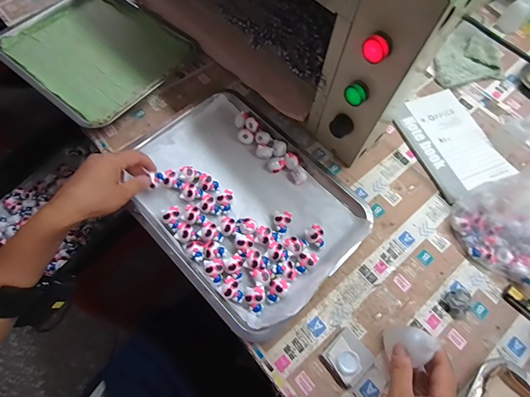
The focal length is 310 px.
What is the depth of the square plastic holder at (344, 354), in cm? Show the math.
Edges: (331, 342), (363, 374)
Actual span: about 5.8 cm
Span in the image = sqrt((363 - 331)^2 + (374 - 342)^2) = 45 px
Distance from the camera = focal length * actual span / span in the image = 310 * 5.8 / 45 = 40.0 cm
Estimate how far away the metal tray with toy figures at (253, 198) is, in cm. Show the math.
Edges: (154, 134), (314, 294)
Actual span: about 34.3 cm
Span in the image = sqrt((314 - 154)^2 + (294 - 134)^2) = 226 px
Distance from the camera = focal length * actual span / span in the image = 310 * 34.3 / 226 = 47.0 cm
